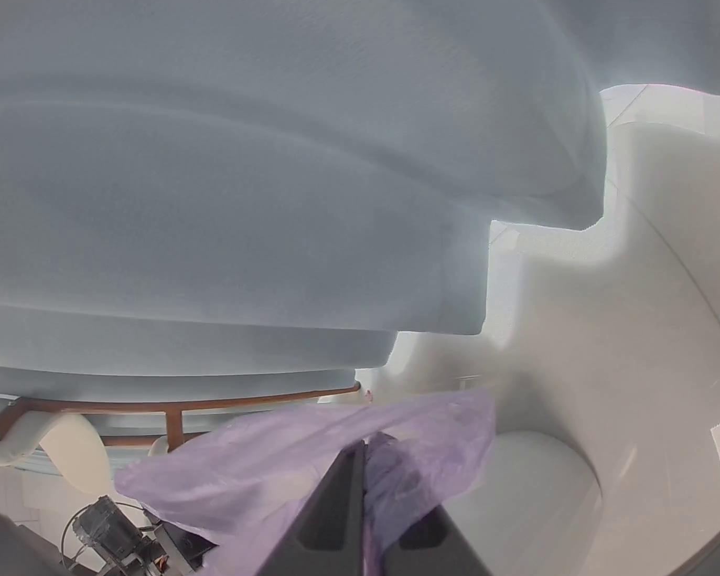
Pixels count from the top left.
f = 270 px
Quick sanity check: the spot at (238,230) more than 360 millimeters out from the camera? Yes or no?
no
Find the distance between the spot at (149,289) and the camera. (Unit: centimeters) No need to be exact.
Its depth is about 14 centimeters.
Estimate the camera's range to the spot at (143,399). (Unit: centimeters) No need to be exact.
36 centimeters, roughly.
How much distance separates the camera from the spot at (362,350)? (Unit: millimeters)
It's roughly 442 millimeters from the lens.
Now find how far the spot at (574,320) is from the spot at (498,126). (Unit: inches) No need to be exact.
Best guess: 9 inches.
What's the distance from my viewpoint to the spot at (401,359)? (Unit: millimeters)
483 millimeters, roughly.
